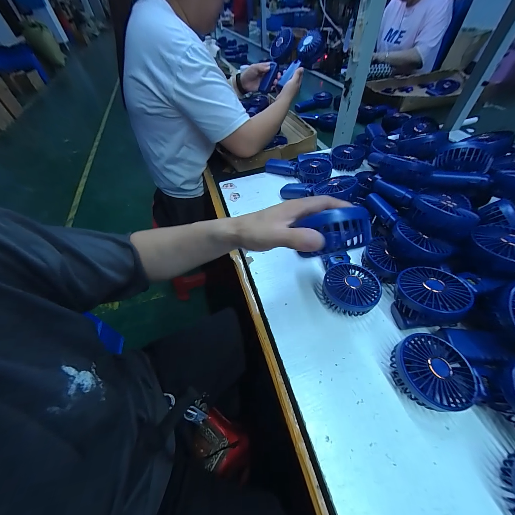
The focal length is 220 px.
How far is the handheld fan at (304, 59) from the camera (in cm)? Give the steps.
Edge pixels: (313, 29), (282, 87)
Real size ≈ 20.4 cm
Apparent size = √((313 - 282)² + (87 - 29)²) = 66 px
Depth = focal length · real size / apparent size = 220 · 20.4 / 66 = 68.0 cm
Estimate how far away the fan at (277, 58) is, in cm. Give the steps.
Edge pixels: (288, 28), (266, 93)
Real size ≈ 23.0 cm
Apparent size = √((288 - 266)² + (93 - 28)²) = 69 px
Depth = focal length · real size / apparent size = 220 · 23.0 / 69 = 73.3 cm
